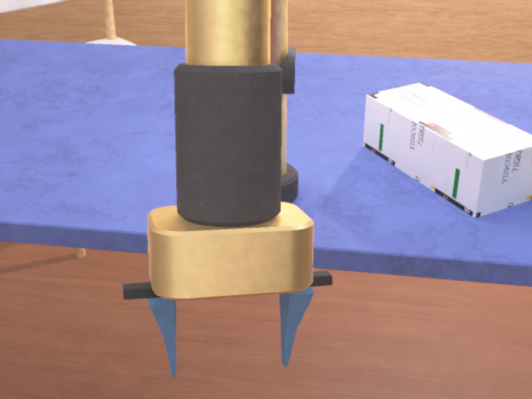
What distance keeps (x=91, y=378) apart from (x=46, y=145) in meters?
0.77

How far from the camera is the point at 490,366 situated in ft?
5.63

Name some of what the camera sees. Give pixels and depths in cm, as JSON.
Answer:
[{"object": "box", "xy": [450, 147], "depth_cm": 91.2}]

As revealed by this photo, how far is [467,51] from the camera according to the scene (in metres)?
3.40

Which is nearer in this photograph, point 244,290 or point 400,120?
point 244,290

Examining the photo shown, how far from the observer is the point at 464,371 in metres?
1.70

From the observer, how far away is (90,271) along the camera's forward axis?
2056 millimetres

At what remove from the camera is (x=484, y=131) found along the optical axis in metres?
0.93

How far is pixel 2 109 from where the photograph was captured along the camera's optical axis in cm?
121.1

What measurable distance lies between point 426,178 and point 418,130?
0.06m

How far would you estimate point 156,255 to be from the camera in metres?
0.38

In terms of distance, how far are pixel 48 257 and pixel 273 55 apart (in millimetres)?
1462

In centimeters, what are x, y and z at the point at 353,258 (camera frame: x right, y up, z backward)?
(9.9, -6.6, -85.1)

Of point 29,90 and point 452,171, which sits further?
point 29,90

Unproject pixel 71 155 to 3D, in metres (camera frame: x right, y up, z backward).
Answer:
(-0.274, 0.062, -1.061)

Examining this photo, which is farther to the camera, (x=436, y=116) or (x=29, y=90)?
(x=29, y=90)

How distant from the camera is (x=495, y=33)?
131.88 inches

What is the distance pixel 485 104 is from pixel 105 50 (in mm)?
728
